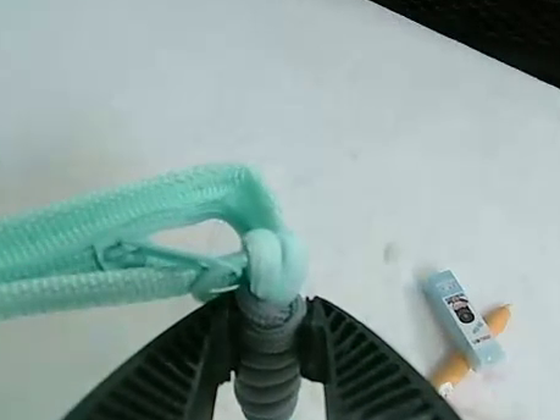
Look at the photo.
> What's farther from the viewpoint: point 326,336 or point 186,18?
point 186,18
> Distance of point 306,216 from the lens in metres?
0.34
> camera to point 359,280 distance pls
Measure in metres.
0.33
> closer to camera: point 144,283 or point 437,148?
point 144,283
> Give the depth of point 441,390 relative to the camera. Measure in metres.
0.30
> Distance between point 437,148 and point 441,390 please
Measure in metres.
0.16
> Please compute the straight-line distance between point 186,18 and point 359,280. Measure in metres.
0.23
